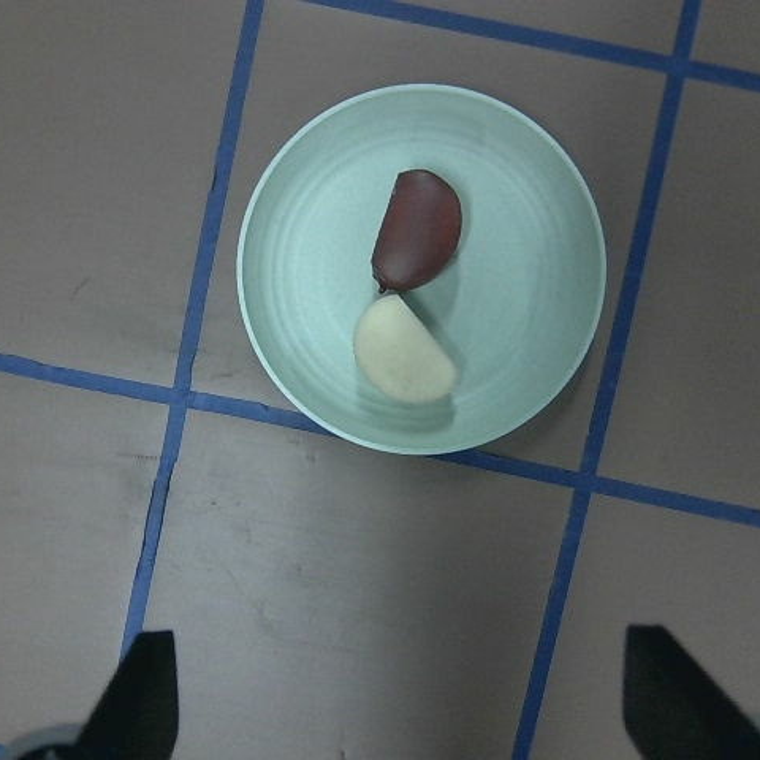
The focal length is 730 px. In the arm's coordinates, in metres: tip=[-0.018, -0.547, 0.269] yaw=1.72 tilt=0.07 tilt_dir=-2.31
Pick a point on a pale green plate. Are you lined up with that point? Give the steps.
Pale green plate: at (512, 309)
Spot straight below the gripper: (380, 455)
Offset right in the image: about 0.076 m
Offset up in the image: about 0.085 m
Image right, in the arm's axes = (cos(yaw), sin(yaw)) = (cos(1.72), sin(1.72)) = (-0.149, 0.989)
Image up, in the arm's axes = (-sin(yaw), cos(yaw)) = (-0.989, -0.149)
Move = offset right * image right + offset up * image up = 0.076 * (-0.149, 0.989) + 0.085 * (-0.989, -0.149) = (-0.095, 0.062) m
Target = tip + move = (-0.018, -0.547) + (-0.095, 0.062) = (-0.113, -0.485) m
Distance to move = sqrt((-0.095)^2 + 0.062^2) = 0.113 m
Lined up (within 0.02 m)? 0.113 >= 0.02, so no
